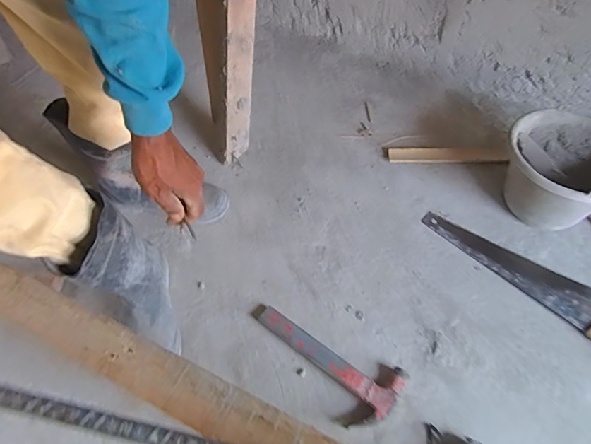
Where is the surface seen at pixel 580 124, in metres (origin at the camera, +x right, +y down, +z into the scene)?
(0.579, -0.199, 0.776)

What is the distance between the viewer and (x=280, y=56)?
1158mm

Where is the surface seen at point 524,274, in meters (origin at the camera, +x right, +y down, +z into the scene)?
(0.449, 0.103, 0.755)

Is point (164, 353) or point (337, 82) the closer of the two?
point (164, 353)

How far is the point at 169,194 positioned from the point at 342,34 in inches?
33.07

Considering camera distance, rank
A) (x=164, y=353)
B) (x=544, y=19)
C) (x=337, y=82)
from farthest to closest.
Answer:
1. (x=337, y=82)
2. (x=544, y=19)
3. (x=164, y=353)

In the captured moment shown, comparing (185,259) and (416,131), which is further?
(416,131)

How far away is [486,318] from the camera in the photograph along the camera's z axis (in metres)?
0.717

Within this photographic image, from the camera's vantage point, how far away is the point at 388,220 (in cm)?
84.8

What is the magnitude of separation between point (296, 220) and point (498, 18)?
2.097 ft

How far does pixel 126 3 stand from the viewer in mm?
349

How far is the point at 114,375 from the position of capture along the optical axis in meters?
0.572

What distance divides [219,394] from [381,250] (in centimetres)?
42.5

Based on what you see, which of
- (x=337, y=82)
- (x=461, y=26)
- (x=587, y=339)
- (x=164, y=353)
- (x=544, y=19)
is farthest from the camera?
(x=337, y=82)

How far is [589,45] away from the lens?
809 mm

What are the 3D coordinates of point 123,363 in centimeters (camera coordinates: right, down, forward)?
(-23.6, 19.5, 57.8)

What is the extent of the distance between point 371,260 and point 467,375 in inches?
10.55

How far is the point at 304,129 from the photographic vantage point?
1.010 meters

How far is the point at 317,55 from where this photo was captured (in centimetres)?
114.8

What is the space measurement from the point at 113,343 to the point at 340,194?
52.3cm

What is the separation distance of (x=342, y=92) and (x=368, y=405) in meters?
0.769

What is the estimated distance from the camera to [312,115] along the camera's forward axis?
40.75 inches

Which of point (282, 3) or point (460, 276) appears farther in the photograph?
point (282, 3)
